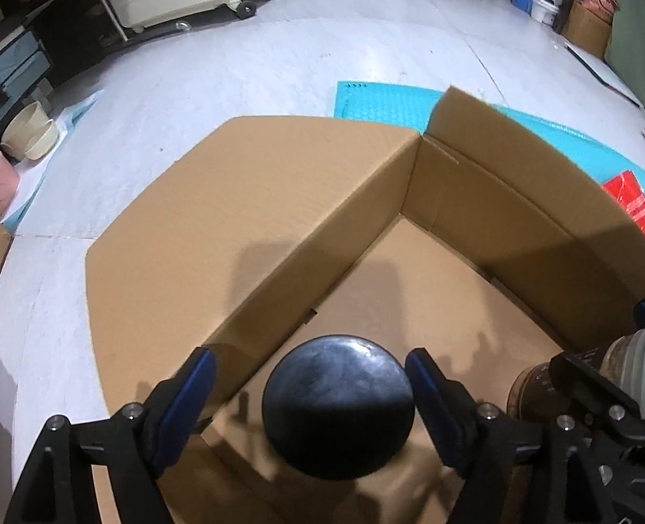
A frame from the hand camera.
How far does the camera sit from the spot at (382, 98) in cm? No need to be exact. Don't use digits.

Thirty centimetres

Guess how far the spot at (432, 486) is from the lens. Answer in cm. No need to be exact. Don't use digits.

Fourteen centimetres

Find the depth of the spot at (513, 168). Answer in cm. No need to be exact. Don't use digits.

Thirteen centimetres

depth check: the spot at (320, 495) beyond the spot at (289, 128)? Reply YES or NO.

NO

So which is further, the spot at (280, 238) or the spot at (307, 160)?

The spot at (307, 160)

